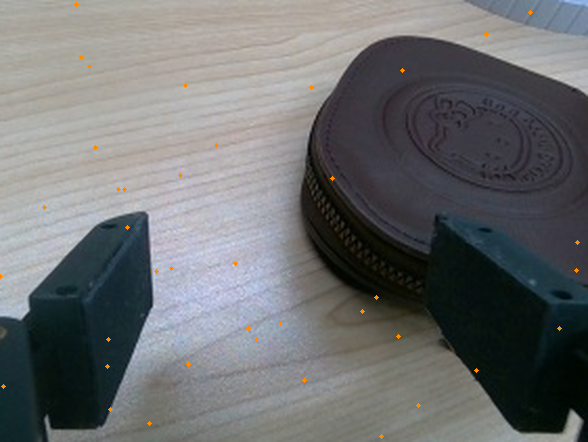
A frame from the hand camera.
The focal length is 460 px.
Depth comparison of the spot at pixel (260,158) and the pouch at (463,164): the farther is the spot at pixel (260,158).
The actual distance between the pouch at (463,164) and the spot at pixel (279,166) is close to 2.4 inches.
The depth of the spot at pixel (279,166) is 6.5 inches.
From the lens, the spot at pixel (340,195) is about 4.8 inches away.
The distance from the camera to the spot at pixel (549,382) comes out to 2.9 inches.
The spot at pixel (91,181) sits 5.7 inches from the camera.
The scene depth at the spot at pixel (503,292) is 3.1 inches.
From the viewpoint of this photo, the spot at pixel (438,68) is 6.5 inches away.
